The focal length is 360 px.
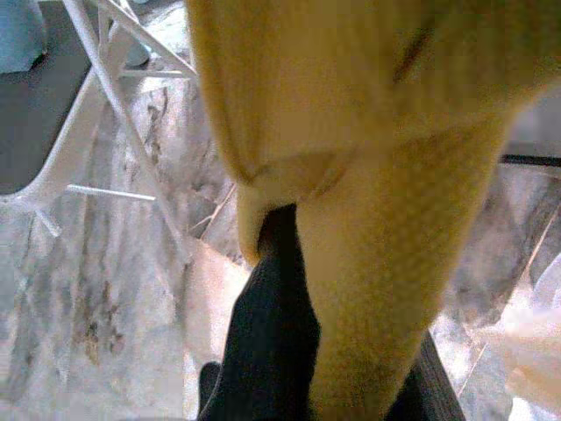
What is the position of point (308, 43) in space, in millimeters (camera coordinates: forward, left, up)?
(55, -4, 25)

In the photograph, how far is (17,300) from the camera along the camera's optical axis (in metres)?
0.911

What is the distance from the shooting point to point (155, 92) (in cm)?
99.0

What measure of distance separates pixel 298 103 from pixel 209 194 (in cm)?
81.8

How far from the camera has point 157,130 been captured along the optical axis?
3.120 feet

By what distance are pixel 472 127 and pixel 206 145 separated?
88.6 cm

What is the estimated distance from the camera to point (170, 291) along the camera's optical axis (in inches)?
32.04

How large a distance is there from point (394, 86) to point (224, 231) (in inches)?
30.94

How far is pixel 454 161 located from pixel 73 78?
57.5 centimetres

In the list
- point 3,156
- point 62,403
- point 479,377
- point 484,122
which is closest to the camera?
point 484,122

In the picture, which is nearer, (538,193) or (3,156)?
(3,156)

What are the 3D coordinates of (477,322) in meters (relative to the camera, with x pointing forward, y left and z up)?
(0.638, -0.361, -0.215)

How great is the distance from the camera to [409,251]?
0.189ft

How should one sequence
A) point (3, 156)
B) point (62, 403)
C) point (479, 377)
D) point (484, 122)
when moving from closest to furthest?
1. point (484, 122)
2. point (3, 156)
3. point (479, 377)
4. point (62, 403)

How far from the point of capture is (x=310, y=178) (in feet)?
0.208

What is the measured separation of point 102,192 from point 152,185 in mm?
169

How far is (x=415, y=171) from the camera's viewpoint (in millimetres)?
55

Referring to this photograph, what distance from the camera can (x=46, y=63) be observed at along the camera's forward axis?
0.520m

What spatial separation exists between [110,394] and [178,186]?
49.7 cm

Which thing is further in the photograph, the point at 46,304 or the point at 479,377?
the point at 46,304

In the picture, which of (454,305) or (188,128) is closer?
(454,305)

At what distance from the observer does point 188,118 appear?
0.936 m

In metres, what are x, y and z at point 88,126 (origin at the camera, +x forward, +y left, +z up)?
(0.512, 0.278, 0.113)
